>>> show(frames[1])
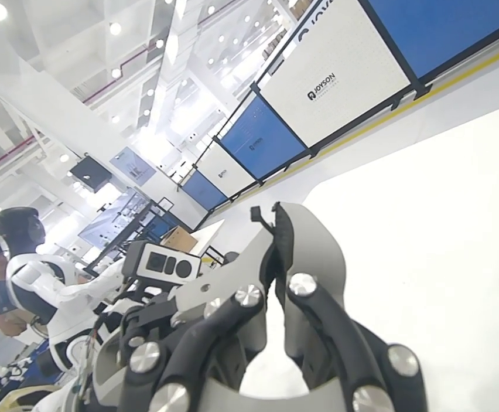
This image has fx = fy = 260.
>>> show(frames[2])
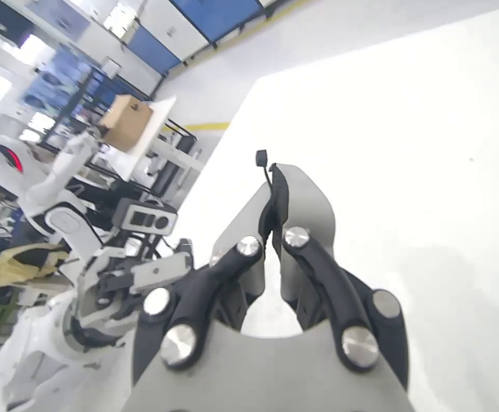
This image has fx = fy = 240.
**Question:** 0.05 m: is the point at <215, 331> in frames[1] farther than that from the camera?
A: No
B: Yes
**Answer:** B

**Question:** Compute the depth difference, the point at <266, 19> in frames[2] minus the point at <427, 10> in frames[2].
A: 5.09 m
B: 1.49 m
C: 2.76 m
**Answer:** B

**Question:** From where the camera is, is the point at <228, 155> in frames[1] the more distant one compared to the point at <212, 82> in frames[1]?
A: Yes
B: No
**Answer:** B

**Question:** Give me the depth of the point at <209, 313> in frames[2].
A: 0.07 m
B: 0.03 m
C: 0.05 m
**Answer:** A

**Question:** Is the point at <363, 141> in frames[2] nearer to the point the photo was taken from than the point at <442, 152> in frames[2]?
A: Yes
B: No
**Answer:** B

